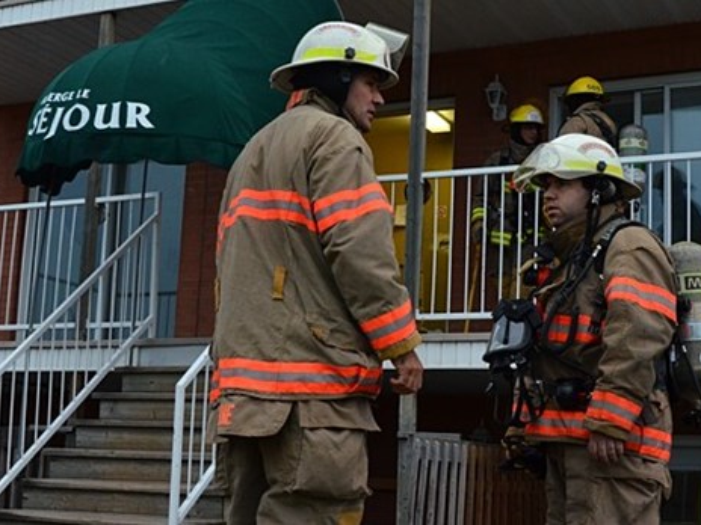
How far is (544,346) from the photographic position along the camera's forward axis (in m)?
5.36

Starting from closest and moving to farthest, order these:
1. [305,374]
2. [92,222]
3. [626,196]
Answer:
[305,374] < [626,196] < [92,222]

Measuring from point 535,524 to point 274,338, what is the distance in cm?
371

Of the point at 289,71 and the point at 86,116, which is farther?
the point at 86,116

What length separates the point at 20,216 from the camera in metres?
13.6

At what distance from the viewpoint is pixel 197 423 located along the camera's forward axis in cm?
924

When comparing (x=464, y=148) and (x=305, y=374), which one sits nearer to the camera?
(x=305, y=374)

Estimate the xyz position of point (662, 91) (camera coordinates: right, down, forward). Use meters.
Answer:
(2.60, -1.43, 10.82)

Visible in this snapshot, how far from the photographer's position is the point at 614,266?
5.17m

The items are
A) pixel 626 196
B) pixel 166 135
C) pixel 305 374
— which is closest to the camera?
pixel 305 374

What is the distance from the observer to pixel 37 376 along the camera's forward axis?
33.8 feet

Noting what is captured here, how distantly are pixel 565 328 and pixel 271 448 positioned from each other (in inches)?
62.8

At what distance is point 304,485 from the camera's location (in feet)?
13.5

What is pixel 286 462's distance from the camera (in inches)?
165

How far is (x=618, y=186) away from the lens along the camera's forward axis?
559cm

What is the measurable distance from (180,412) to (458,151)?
4.64 meters

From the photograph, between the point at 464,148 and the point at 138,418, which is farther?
the point at 464,148

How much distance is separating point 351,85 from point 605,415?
158 centimetres

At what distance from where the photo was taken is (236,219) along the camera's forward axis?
4504 mm

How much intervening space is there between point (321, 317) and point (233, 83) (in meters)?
4.72

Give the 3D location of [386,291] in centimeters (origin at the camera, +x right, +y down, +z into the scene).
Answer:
(12, 10, 423)

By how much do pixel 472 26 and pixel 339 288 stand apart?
7.03 metres

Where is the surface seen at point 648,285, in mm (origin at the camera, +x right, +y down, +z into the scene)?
(1174, 92, 5105)
